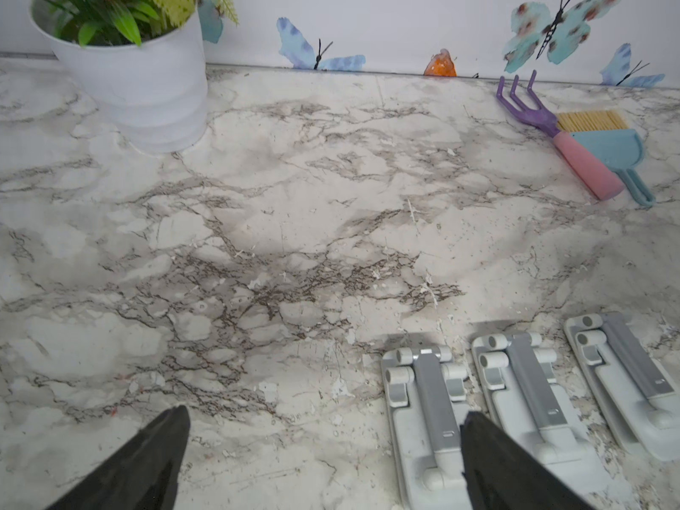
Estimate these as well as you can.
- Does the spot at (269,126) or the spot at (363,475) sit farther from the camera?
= spot at (269,126)
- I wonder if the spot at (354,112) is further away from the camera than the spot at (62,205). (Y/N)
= Y
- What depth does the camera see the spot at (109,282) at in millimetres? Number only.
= 244
